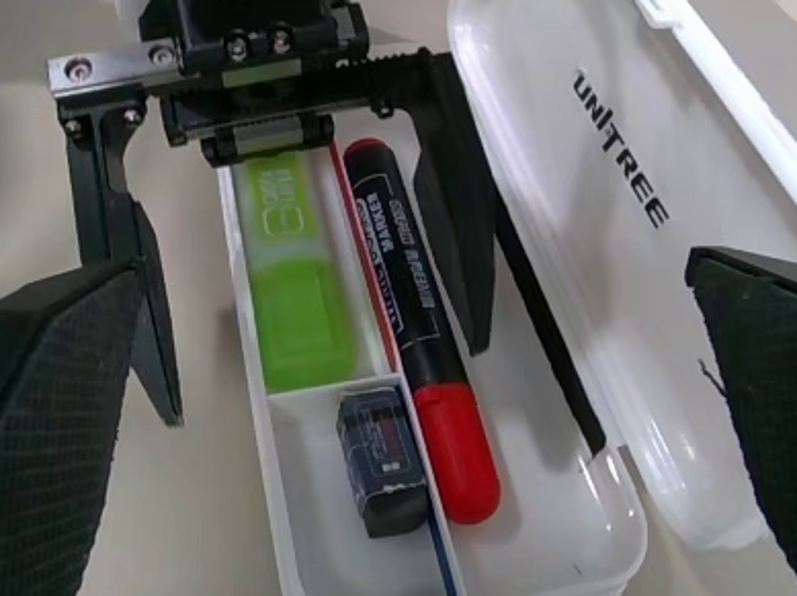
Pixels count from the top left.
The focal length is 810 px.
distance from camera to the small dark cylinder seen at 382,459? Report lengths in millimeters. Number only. 192
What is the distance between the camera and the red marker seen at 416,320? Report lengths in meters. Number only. 0.217
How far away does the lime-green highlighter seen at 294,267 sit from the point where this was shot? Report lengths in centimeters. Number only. 22.9
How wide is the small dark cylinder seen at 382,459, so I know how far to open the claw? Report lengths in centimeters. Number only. 1.8
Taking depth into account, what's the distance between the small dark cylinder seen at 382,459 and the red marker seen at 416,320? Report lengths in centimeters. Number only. 4.0
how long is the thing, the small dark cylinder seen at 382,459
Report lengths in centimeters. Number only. 3.6
